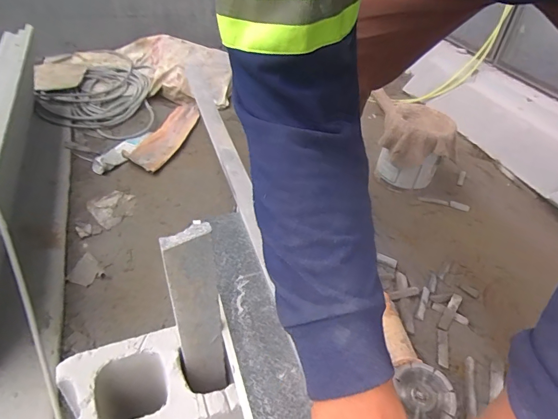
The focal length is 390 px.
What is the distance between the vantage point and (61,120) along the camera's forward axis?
1.330 m

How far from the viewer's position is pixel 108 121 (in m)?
1.351

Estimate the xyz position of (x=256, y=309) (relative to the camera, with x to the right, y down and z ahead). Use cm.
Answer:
(-3.3, 14.9, 57.5)

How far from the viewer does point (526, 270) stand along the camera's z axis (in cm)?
96.7

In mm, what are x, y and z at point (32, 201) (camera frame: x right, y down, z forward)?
(-685, -22, 1076)

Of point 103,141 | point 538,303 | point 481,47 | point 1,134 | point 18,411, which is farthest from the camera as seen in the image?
point 481,47

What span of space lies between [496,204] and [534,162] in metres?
0.185

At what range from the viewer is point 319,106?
27.0cm

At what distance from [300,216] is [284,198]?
0.057 ft

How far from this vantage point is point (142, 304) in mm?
819

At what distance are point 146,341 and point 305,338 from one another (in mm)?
359

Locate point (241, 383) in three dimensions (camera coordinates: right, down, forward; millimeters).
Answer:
(-48, 222, 495)

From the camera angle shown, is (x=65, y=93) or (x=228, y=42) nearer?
(x=228, y=42)

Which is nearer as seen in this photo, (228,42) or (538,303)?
(228,42)

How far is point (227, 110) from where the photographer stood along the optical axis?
1467 millimetres

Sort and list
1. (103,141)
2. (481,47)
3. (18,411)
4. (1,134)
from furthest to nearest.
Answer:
(481,47) → (103,141) → (1,134) → (18,411)

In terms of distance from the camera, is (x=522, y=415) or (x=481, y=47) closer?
(x=522, y=415)

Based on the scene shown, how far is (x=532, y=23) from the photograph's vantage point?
1308 mm

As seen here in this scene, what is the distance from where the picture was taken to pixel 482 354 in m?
0.768

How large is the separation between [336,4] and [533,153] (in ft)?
4.067

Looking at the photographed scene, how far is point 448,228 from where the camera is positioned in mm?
1052

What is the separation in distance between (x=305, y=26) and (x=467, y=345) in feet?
2.479

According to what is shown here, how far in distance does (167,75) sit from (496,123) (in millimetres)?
1194
